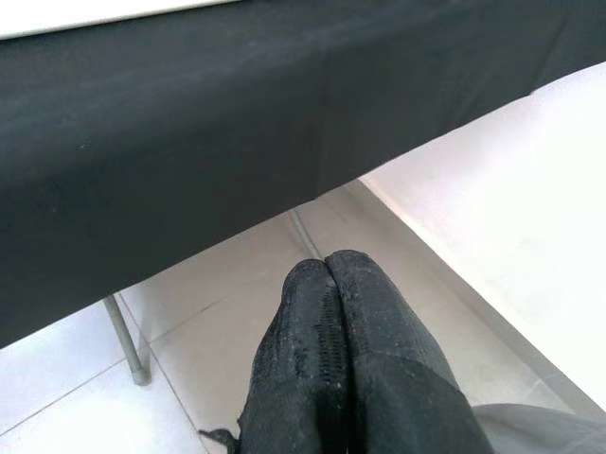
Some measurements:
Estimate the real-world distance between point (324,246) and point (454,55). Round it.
About 0.72 m.
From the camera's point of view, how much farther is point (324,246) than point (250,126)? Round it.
About 0.76 m.
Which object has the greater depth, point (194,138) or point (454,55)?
Point (454,55).
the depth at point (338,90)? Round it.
About 0.26 m.
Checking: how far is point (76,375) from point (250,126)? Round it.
About 0.76 m.
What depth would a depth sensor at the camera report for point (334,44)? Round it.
About 0.24 m.
